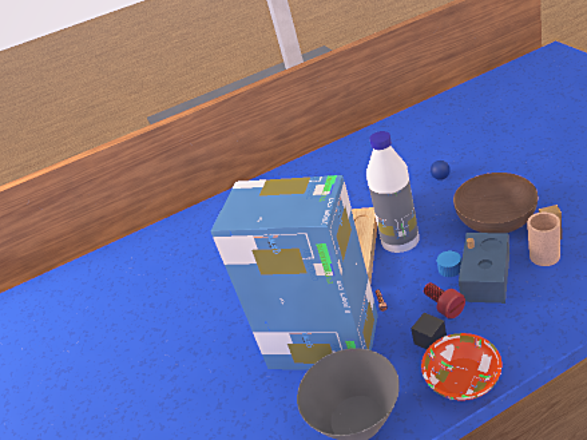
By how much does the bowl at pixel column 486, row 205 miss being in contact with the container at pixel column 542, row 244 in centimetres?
2.4 cm
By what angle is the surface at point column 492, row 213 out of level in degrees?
0 degrees
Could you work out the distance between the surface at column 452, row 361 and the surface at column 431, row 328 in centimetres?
5.0 cm
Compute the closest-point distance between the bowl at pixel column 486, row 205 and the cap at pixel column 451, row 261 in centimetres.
5.0 cm
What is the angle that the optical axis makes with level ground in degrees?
36 degrees
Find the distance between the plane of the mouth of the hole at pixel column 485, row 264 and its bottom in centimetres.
0.6 cm
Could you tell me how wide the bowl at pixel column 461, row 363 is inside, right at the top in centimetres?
9.0 cm
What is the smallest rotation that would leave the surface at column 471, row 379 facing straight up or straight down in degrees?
0 degrees
